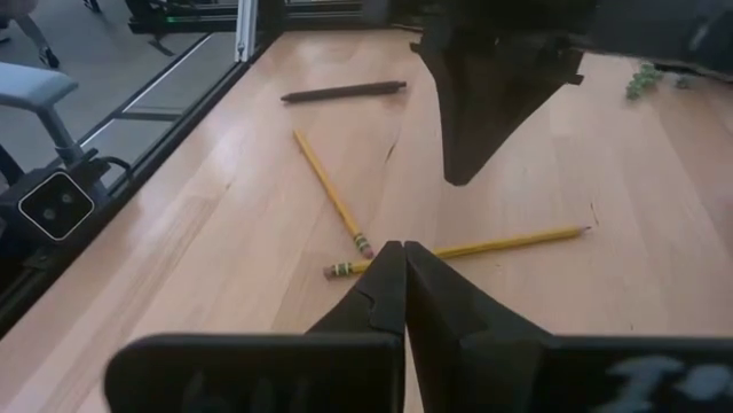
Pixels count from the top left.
Quick one: point (x=61, y=332) nearer the lens than point (x=92, y=88)? Yes or no?
=> Yes.
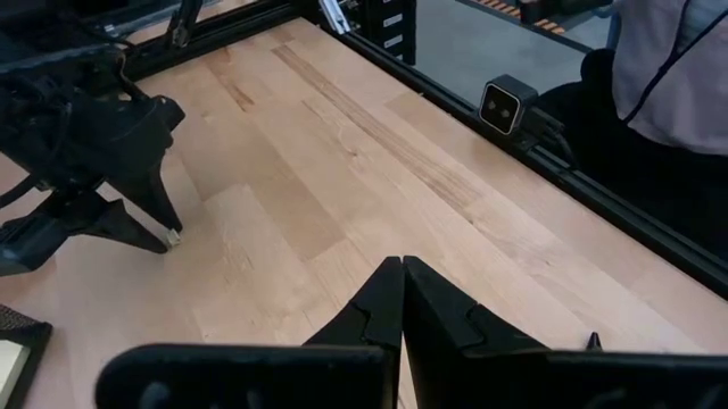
Quick one: point (x=286, y=53) nearer the lens than point (x=561, y=264)? Yes or no?
=> No.
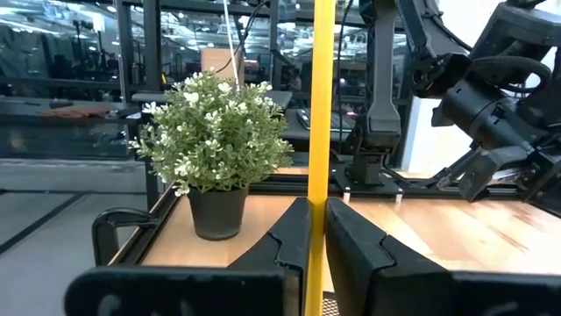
Quick one: point (x=508, y=140) nearer the lens than point (x=112, y=56)? Yes or no?
=> Yes.
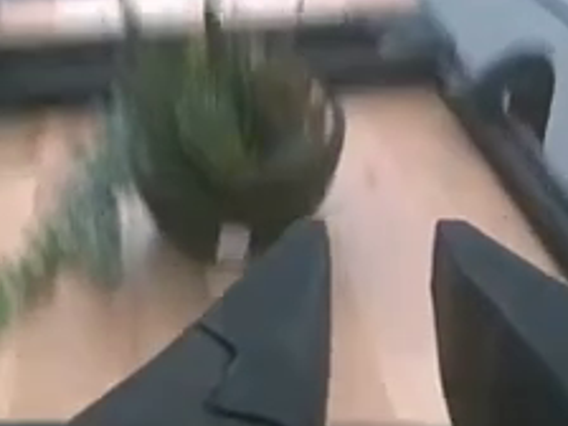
Quick one: point (x=389, y=389) nearer the lens than point (x=533, y=11)? Yes or no?
=> Yes.
